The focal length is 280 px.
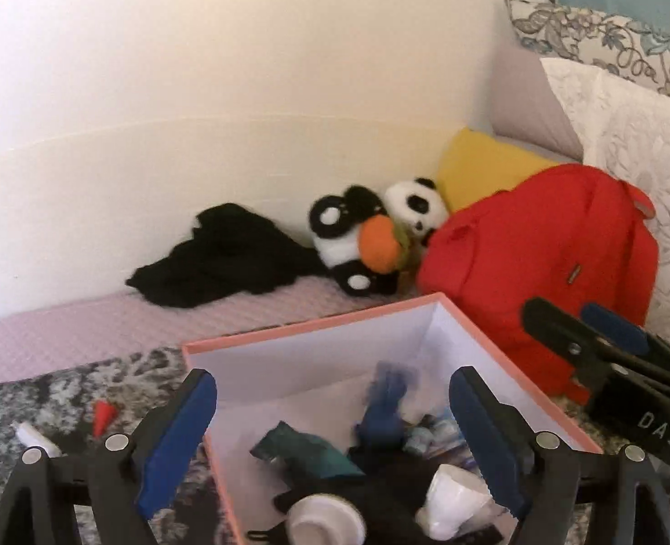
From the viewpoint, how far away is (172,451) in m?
0.072

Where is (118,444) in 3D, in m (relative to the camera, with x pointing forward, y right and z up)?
(0.059, -0.062, -0.050)

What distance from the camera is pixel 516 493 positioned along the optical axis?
0.052 m

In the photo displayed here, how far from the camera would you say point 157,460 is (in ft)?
0.210

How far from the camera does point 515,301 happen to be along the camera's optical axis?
0.390 meters

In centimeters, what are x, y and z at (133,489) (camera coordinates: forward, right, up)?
(5.1, -5.4, -5.9)

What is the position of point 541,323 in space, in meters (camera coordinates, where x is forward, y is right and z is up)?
(0.127, 0.106, -0.026)

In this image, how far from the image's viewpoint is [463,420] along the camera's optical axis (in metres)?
0.092

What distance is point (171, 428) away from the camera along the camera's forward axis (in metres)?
0.074

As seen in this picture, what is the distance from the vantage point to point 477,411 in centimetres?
8.5

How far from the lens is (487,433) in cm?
7.6

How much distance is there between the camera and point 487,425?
7.7cm
